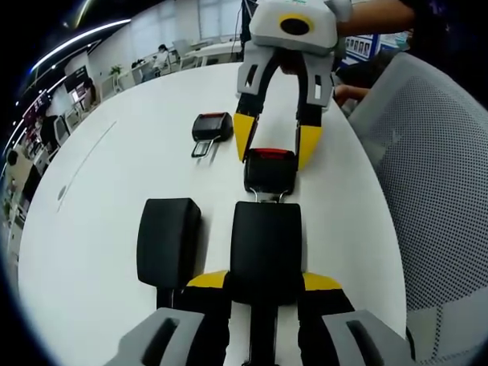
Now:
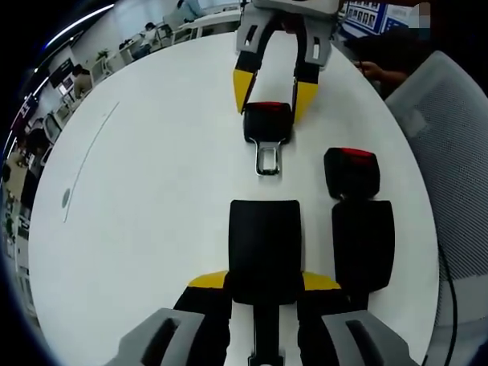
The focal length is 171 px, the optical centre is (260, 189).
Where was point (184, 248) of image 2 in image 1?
[126, 233]
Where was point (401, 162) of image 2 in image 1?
[352, 173]
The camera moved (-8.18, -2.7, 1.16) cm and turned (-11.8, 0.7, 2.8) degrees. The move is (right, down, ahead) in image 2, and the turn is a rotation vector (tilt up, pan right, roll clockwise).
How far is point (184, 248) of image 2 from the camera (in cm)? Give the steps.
Match in image 1: (126, 233)
Lens distortion: too large to triangulate
Depth by eye: about 13.7 cm
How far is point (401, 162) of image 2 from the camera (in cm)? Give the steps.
Match in image 1: (352, 173)
Lens distortion: too large to triangulate
Depth by eye: about 17.2 cm
